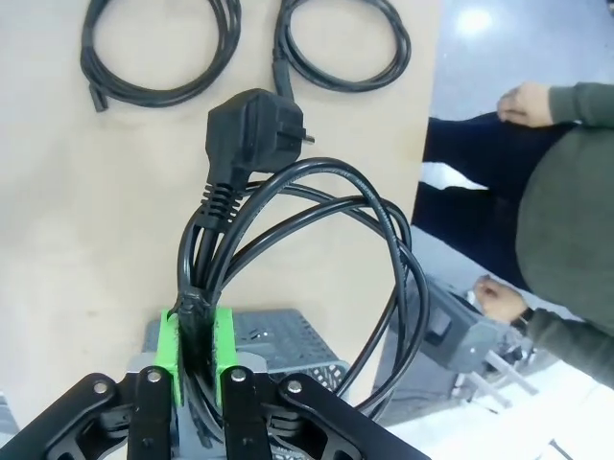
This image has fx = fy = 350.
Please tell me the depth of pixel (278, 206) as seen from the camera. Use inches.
14.8 inches
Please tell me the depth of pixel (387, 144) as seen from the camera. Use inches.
13.9 inches
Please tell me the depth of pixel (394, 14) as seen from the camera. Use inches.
11.8 inches
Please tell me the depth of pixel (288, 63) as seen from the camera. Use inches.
13.0 inches
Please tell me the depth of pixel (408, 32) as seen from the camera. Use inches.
12.6 inches
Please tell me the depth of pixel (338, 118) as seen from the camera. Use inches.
13.9 inches
